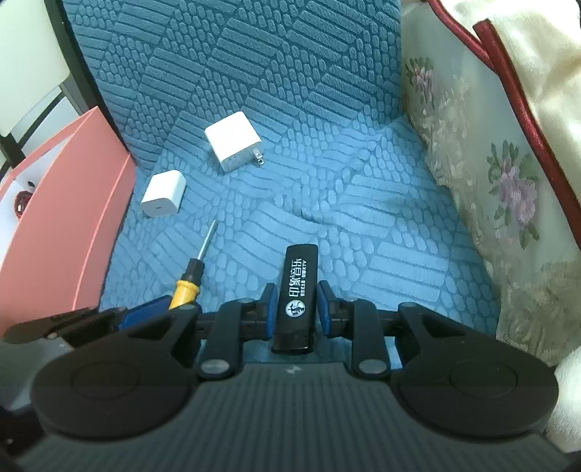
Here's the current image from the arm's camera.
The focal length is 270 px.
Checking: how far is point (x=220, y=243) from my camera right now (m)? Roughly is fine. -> 0.21 metres
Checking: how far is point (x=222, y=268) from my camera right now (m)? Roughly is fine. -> 0.20 metres
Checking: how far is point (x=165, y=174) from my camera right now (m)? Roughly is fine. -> 0.25 metres
